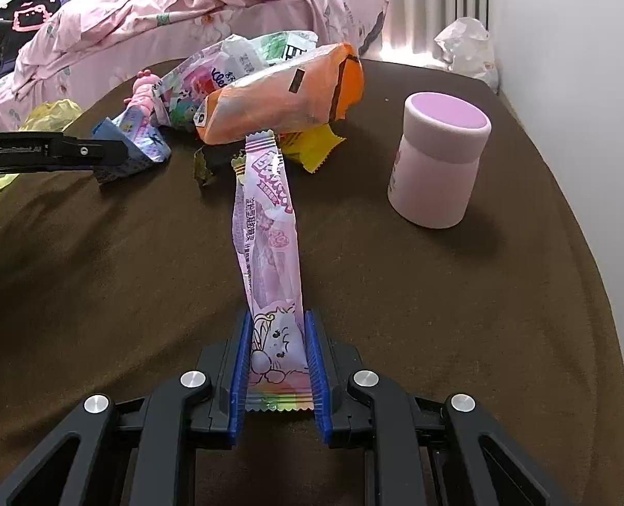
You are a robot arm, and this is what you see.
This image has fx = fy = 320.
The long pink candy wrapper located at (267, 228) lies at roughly 11.3cm from the camera.
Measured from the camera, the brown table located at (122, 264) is 15.9cm away.
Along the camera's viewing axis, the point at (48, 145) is 12.7cm out.
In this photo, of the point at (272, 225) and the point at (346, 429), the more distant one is the point at (272, 225).
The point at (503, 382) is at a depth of 11.7cm.
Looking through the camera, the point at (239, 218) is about 12.7cm away.
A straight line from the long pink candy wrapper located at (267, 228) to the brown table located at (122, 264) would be 10.3cm long.
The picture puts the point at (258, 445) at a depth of 10.5cm.
